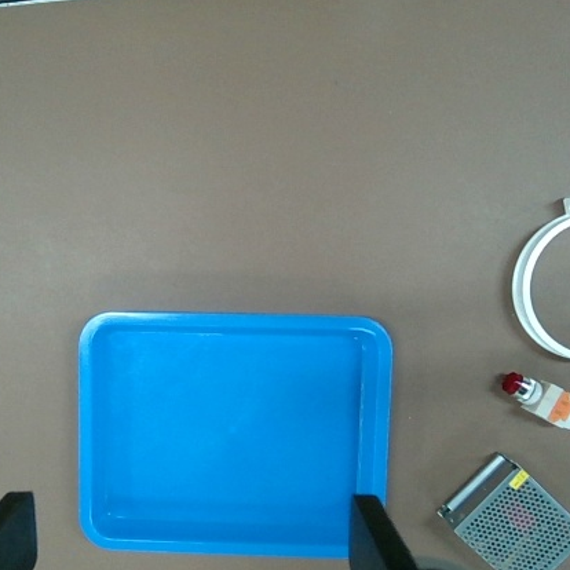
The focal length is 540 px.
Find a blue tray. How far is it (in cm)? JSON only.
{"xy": [236, 430], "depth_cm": 60.5}
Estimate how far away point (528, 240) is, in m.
0.583
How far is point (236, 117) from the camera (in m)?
0.584
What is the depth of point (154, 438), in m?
0.608
